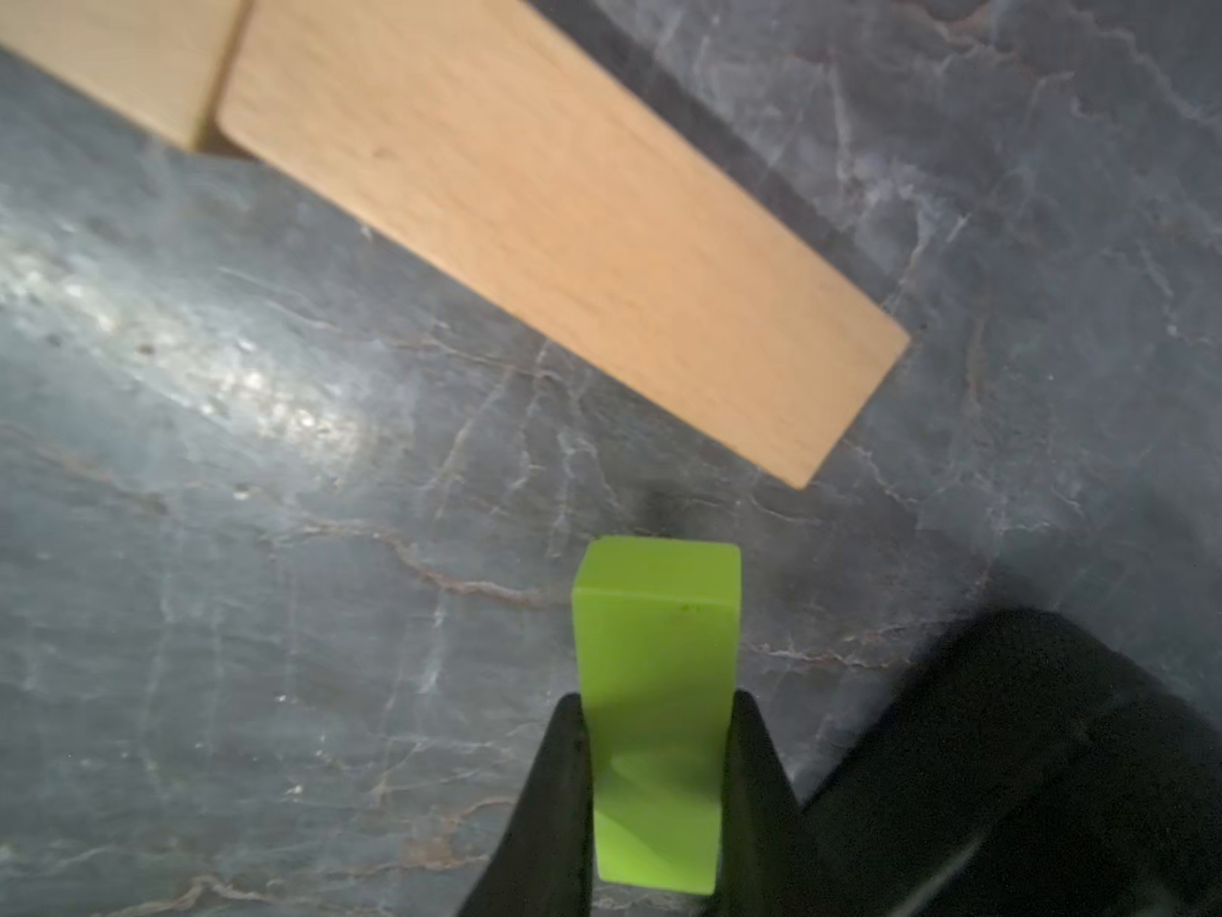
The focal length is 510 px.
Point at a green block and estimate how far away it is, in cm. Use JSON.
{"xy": [659, 590], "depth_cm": 7.7}
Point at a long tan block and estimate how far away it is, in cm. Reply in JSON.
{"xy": [440, 112], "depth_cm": 6.2}
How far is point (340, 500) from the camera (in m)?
0.09
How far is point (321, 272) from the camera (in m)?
0.08
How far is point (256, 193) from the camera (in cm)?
7.3
